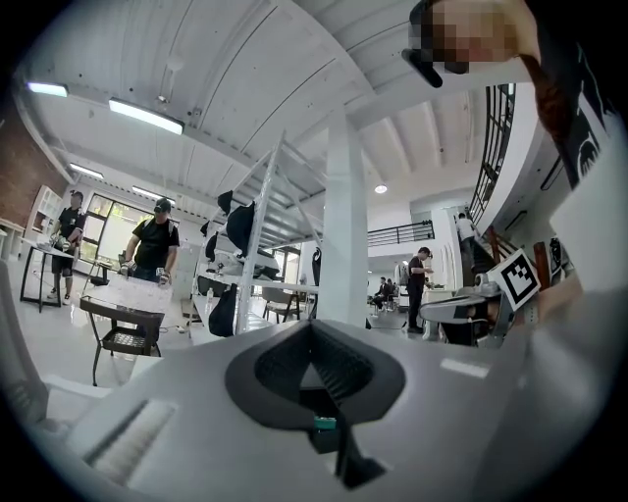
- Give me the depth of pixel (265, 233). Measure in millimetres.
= 1315
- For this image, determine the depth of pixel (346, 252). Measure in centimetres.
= 81.9
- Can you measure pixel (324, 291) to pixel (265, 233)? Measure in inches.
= 30.7
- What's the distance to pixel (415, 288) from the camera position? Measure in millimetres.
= 2272
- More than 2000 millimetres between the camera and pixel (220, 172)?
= Yes
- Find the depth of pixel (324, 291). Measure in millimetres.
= 850
